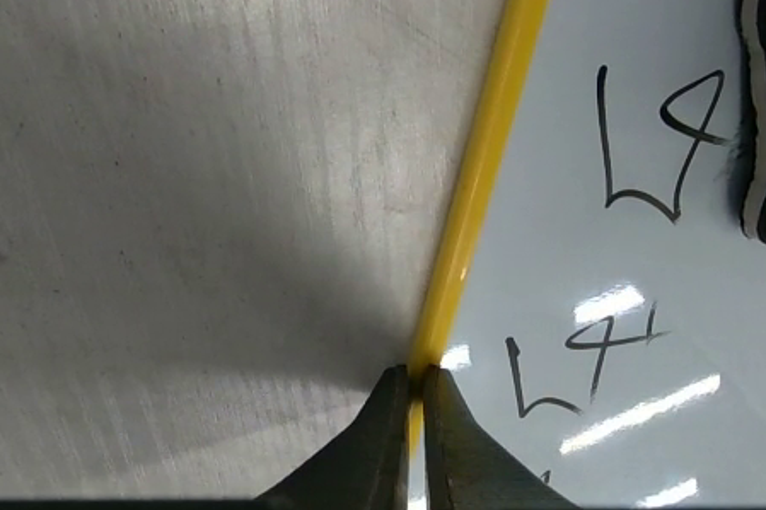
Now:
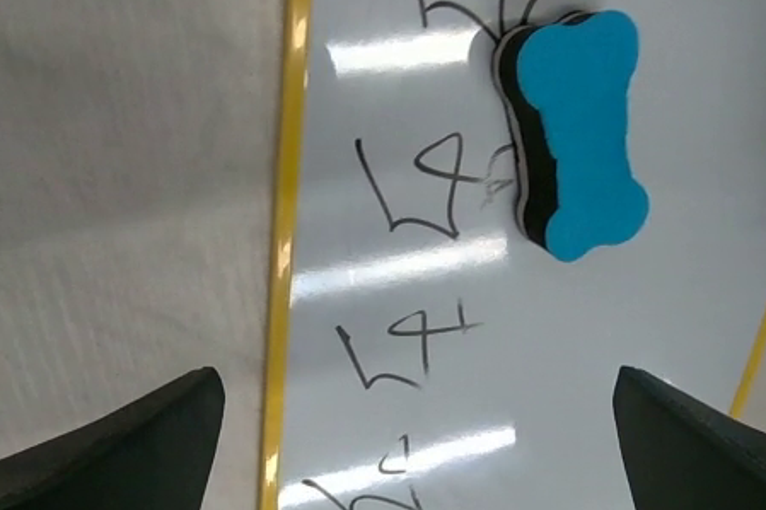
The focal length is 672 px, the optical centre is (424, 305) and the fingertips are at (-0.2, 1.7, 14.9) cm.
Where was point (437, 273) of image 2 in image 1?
[640, 268]
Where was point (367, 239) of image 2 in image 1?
[578, 214]
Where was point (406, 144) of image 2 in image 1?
[656, 85]
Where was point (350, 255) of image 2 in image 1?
[553, 235]
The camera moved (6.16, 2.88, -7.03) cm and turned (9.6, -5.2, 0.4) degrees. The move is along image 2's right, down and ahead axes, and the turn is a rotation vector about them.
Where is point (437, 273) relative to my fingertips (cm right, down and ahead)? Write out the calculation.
In image 1: (640, 268)
Lens distortion: small
Corrected for the turn = (640, 268) rotated by (-9.6, 5.2, -0.4) degrees = (711, 380)
Disparity in x = 711 - 437 = 274 px
Pixels from centre = 711 - 424 = 287 px
Depth = (focal length · move right - pixels from centre · move ahead) / disparity = (672 · 6.16 - 287 · (-7.03)) / 274 = (4139.52 - (-2017.61)) / 274 = 6157.13 / 274 = 22.5 cm
Right of the camera = (x - centre x) · depth / focal length = (437 - 424) · 22.5 / 672 = 0.4 cm
Down from the camera = (y - centre y) · depth / focal length = (273 - 305) · 22.5 / 672 = -1.1 cm
Offset = (right, down, depth) - fingertips = (0.4, -1.1, 22.5) - (-0.2, 1.7, 14.9) = (0.6, -2.8, 7.6) cm
Between the fingers? no
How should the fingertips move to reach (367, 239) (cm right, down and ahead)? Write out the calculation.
In image 1: (578, 214)
Lens distortion: small
Corrected for the turn = (578, 214) rotated by (-9.6, 5.2, -0.4) degrees = (642, 325)
Disparity in x = 642 - 367 = 275 px
Pixels from centre = 642 - 424 = 218 px
Depth = (focal length · move right - pixels from centre · move ahead) / disparity = (672 · 6.16 - 218 · (-7.03)) / 275 = (4139.52 - (-1532.54)) / 275 = 5672.06 / 275 = 20.6 cm
Right of the camera = (x - centre x) · depth / focal length = (367 - 424) · 20.6 / 672 = -1.7 cm
Down from the camera = (y - centre y) · depth / focal length = (239 - 305) · 20.6 / 672 = -2.0 cm
Offset = (right, down, depth) - fingertips = (-1.7, -2.0, 20.6) - (-0.2, 1.7, 14.9) = (-1.5, -3.7, 5.7) cm
Between the fingers? no
